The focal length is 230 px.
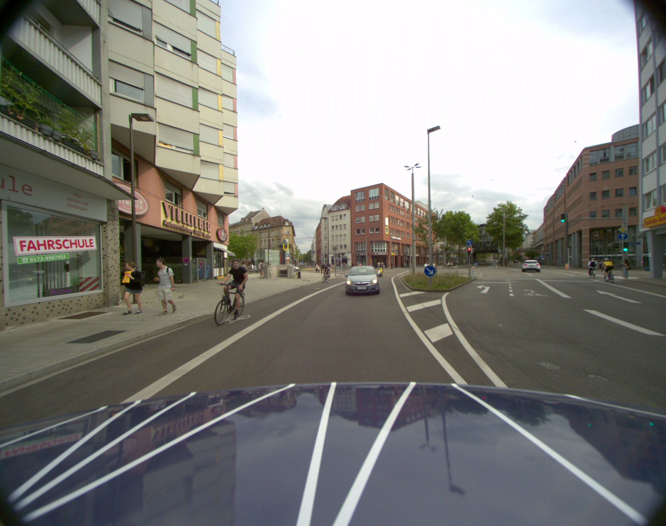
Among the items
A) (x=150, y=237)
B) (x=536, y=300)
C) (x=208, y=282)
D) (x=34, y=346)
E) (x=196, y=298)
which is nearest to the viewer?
(x=34, y=346)

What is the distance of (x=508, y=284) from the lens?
16.8 metres

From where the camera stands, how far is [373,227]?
62838mm

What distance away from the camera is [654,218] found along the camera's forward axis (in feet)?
54.6

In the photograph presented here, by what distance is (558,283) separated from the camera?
674 inches

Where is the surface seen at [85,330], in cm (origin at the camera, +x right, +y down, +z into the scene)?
(-633, 165, 595)

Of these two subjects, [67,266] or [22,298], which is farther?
[67,266]

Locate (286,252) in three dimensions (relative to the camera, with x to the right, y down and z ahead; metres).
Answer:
(-7.23, -1.97, 35.29)

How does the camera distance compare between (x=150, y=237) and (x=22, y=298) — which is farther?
(x=150, y=237)

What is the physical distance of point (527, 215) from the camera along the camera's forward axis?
222 ft

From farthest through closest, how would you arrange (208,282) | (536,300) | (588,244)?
(588,244) > (208,282) > (536,300)

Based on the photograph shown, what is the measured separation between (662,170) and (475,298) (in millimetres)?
19228

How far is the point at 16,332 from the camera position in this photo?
18.1 feet

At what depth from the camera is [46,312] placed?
619cm

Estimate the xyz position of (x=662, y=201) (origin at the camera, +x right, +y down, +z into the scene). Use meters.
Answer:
(23.05, -4.52, 16.45)

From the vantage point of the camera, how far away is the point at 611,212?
123 ft

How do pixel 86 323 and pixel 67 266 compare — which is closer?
pixel 86 323

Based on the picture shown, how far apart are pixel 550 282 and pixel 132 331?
24960 millimetres

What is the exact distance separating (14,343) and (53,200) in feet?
12.4

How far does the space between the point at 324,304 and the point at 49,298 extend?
806 cm

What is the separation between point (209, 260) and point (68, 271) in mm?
13980

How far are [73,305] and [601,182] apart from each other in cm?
6174

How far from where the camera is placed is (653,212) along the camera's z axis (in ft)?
56.6
